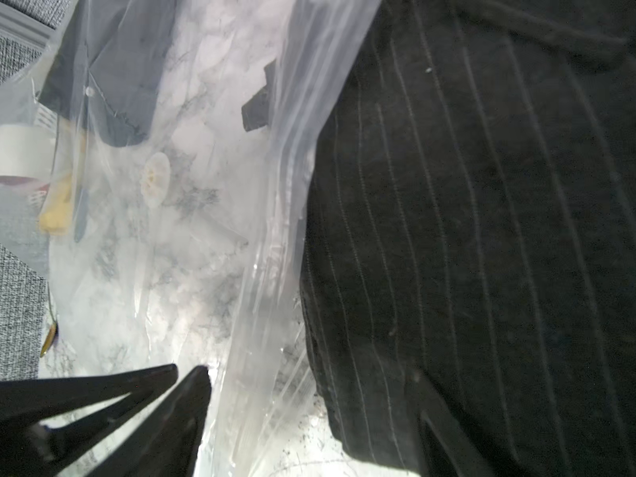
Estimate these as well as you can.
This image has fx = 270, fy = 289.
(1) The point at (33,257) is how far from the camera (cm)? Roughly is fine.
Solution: Roughly 49 centimetres.
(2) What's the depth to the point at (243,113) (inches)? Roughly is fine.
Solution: Roughly 9 inches.
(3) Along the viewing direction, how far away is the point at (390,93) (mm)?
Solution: I'd estimate 111 millimetres.
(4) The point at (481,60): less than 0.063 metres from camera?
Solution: nope
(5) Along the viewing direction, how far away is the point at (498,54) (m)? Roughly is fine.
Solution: Approximately 0.09 metres.
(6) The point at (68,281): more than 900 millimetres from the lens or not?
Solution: nope
